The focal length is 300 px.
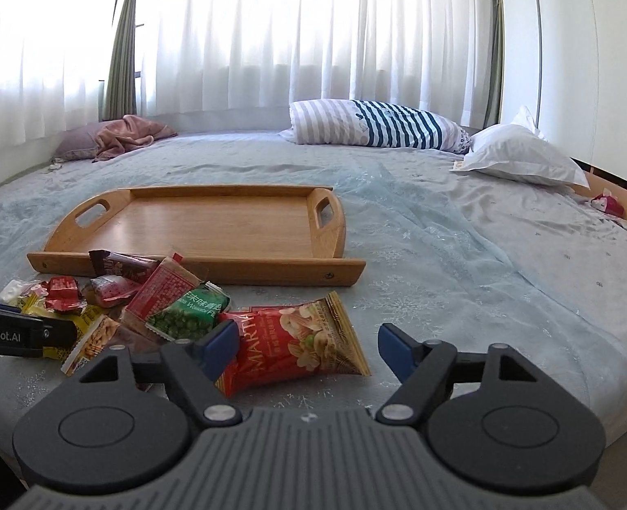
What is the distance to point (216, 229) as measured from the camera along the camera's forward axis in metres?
0.350

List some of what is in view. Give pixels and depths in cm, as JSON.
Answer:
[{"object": "empty wooden tray", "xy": [272, 271], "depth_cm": 25.8}, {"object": "pale blue cover", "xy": [456, 277], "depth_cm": 28.5}, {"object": "green pea packet", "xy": [187, 314], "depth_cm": 18.4}, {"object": "striped pillow", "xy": [375, 122], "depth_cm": 123.9}, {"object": "red nut packet", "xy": [296, 347], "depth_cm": 15.8}, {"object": "white pillow", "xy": [522, 154], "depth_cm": 78.5}]

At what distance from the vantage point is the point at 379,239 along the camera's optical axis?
1.162 ft

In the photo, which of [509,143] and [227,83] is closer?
[509,143]

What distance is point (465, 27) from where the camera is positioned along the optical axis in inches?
51.60

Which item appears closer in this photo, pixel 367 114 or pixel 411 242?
pixel 411 242

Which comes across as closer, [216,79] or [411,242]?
[411,242]

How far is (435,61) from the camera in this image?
4.697 feet

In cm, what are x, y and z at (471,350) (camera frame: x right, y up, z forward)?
(11.3, -6.9, 19.0)

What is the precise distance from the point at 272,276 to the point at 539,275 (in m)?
0.316

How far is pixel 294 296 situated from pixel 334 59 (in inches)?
64.84

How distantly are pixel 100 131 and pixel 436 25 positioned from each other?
1.871 metres

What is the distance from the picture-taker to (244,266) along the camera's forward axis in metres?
0.253

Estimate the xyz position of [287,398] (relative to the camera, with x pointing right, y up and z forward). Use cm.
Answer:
(-1.4, -8.1, 15.8)

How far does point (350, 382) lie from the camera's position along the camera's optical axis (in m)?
0.171

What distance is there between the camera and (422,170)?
864 mm

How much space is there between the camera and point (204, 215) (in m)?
0.389

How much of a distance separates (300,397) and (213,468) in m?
0.128
